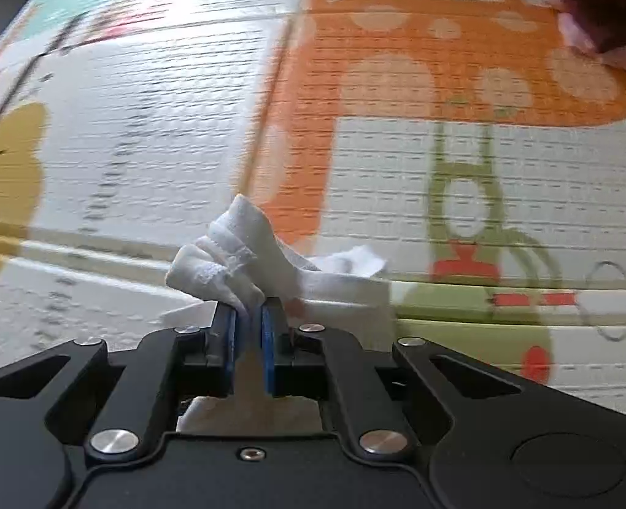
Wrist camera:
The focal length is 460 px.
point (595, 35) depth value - 13 inches
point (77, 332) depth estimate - 11 inches
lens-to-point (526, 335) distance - 10 inches
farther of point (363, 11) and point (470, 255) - point (363, 11)
